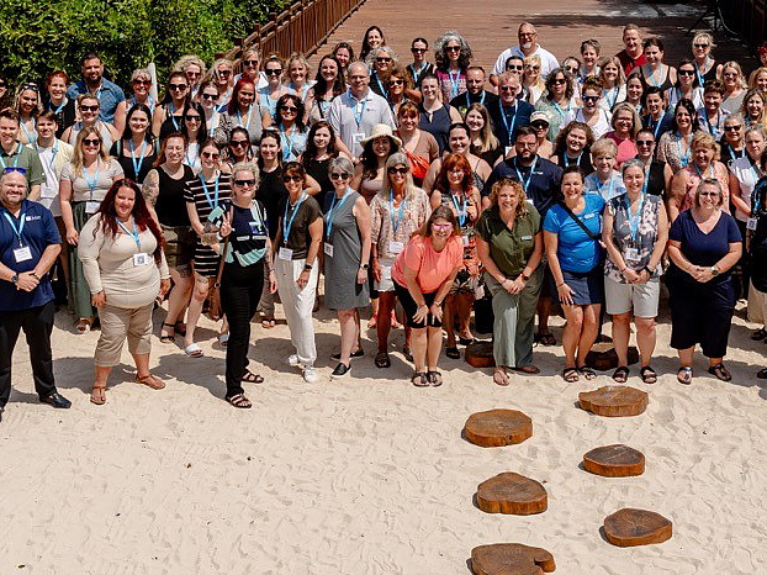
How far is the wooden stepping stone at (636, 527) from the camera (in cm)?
751.2
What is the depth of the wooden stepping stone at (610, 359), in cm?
996.9
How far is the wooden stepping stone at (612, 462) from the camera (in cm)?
825.8
